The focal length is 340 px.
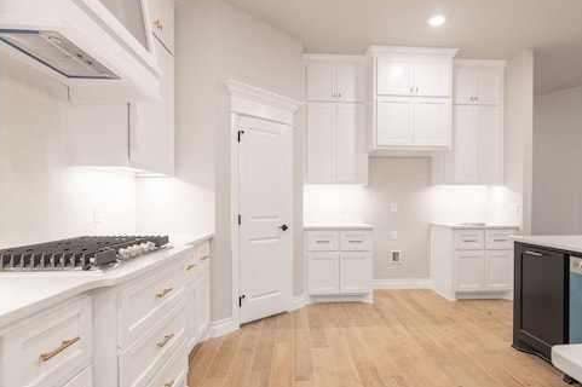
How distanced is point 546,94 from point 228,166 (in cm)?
550

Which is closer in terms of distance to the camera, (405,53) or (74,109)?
(74,109)

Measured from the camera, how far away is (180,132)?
3.13 meters

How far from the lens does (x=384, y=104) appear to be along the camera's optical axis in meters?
4.08

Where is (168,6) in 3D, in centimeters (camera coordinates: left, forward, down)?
(100, 303, -155)

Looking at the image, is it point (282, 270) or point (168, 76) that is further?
point (282, 270)

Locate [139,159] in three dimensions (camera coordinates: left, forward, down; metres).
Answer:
(0.97, 2.34, -0.22)

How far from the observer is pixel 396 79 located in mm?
4090

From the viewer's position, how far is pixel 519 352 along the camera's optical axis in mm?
2528

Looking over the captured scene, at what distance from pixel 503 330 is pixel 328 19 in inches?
137

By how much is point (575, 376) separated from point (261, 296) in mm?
3101

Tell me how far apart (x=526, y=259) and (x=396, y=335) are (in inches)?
49.8

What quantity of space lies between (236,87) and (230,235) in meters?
1.36

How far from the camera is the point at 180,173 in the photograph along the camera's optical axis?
123 inches

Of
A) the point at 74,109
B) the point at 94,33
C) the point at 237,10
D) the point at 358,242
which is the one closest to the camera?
the point at 94,33

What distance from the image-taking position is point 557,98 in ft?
17.4

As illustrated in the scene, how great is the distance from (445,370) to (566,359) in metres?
2.07

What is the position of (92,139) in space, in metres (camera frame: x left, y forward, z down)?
(1.18, 2.18, -0.32)

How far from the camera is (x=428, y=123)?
4093mm

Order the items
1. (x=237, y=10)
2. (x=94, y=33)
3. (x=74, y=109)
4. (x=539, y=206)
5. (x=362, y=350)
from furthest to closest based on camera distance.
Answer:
(x=539, y=206), (x=237, y=10), (x=362, y=350), (x=74, y=109), (x=94, y=33)

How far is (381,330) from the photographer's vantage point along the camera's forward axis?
10.1 ft

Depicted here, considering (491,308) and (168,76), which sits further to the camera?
(491,308)

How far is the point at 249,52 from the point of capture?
3.45 m
